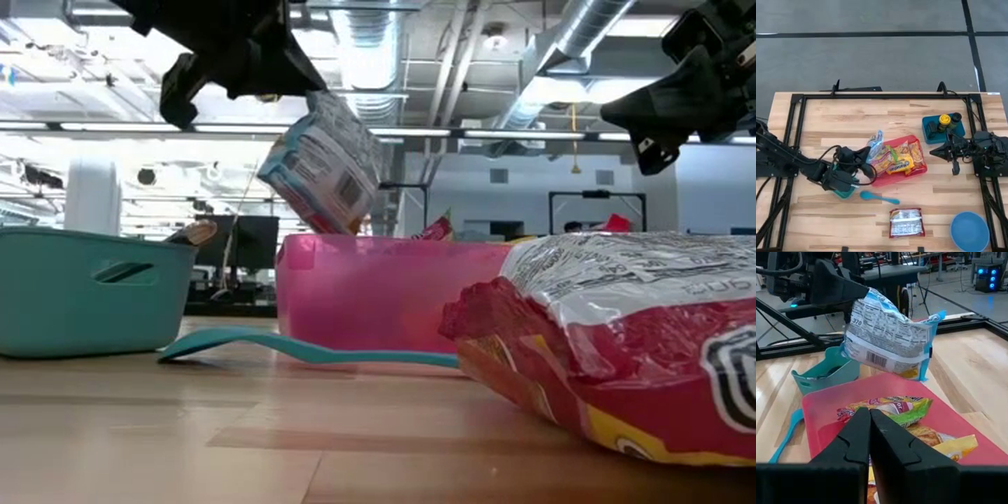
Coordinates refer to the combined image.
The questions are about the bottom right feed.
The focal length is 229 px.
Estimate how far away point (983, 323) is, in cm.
68.0
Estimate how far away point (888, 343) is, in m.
0.30
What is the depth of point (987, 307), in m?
3.53
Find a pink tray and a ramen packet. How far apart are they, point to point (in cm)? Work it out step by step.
Pink tray: pixel (834, 403), depth ≈ 39.4 cm
Ramen packet: pixel (894, 335), depth ≈ 29.6 cm
Difference in the image plane ≈ 13.0 cm
Depth difference = 39.4 − 29.6 = 9.8 cm
Straight-line distance = √(difference in the image plane² + depth difference²) = √(13.0² + 9.8²) = 16.3 cm
